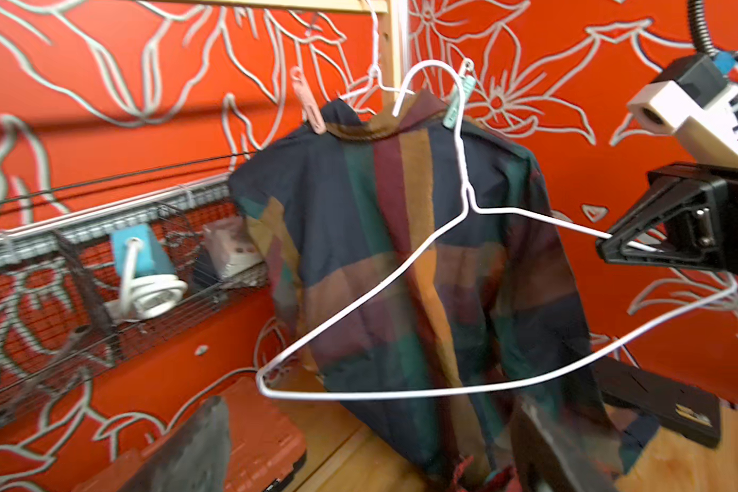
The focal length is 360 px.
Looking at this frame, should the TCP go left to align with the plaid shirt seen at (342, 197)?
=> yep
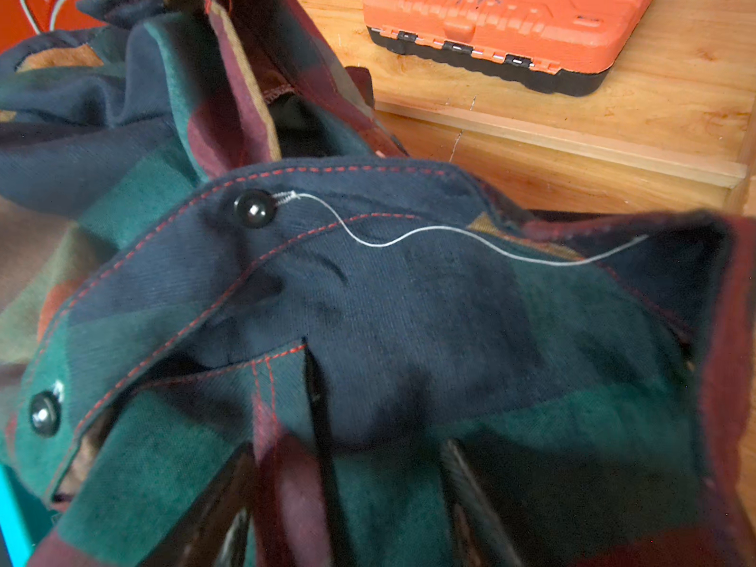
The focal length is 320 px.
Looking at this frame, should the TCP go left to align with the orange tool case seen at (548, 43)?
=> nope
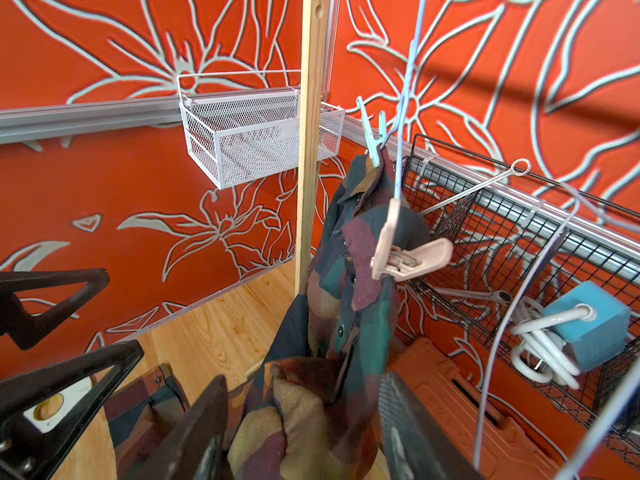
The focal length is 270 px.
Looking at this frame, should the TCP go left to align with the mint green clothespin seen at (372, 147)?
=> nope
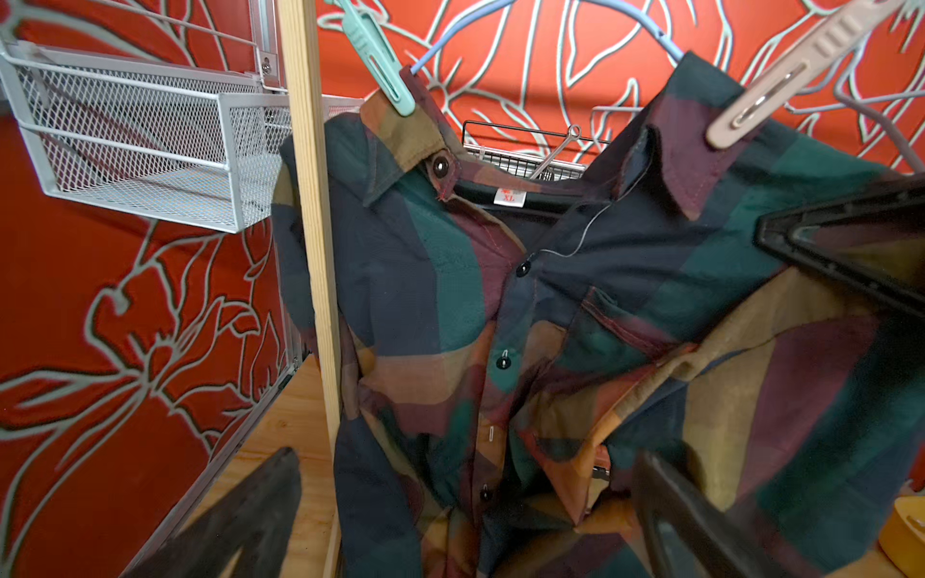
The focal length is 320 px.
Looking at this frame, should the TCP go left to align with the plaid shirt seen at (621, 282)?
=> nope
